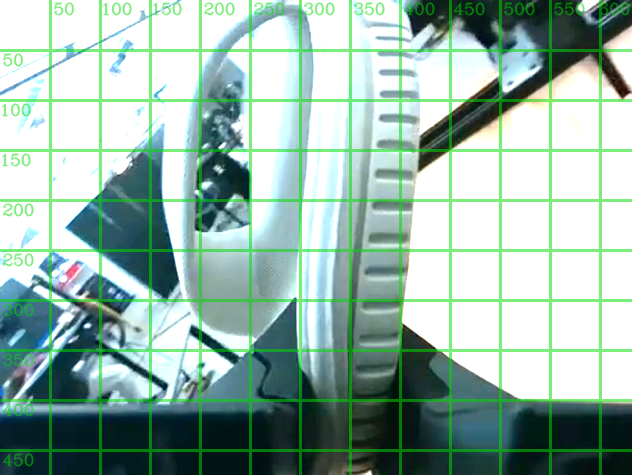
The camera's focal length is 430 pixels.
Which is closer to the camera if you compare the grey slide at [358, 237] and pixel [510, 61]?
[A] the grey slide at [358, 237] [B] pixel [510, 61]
A

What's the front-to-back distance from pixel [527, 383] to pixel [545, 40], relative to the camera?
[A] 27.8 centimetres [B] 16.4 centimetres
A

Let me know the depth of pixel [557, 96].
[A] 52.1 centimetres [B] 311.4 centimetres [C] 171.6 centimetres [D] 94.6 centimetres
A

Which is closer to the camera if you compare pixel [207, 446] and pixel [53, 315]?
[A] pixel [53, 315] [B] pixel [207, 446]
B

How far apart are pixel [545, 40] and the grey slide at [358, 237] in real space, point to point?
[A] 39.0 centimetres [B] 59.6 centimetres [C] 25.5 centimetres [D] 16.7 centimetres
B

